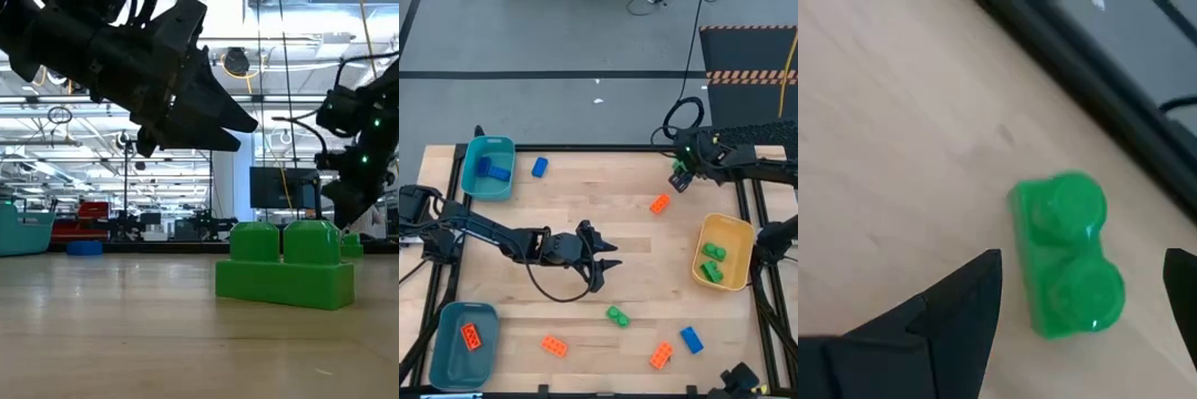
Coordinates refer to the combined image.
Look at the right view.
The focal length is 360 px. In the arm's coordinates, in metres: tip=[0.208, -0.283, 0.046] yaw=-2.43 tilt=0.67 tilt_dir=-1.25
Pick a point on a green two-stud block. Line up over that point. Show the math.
Green two-stud block: at (1067, 257)
Going straight down, the gripper lands at: (1076, 264)
Offset right in the picture ≈ 0.000 m
Offset up in the picture ≈ 0.003 m
Picture right, in the arm's axes = (cos(yaw), sin(yaw)) = (cos(-2.43), sin(-2.43)) = (-0.757, -0.653)
Picture up, in the arm's axes = (-sin(yaw), cos(yaw)) = (0.653, -0.757)
Move = offset right · picture right + offset up · picture up = 0.000 · (-0.757, -0.653) + 0.003 · (0.653, -0.757) = (0.002, -0.002) m
Target = tip + move = (0.208, -0.283) + (0.002, -0.002) = (0.210, -0.285) m
Length of the move = √(0.002² + (-0.002)²) = 0.003 m
Already lined up (within 0.02 m)? 0.003 < 0.02, so yes
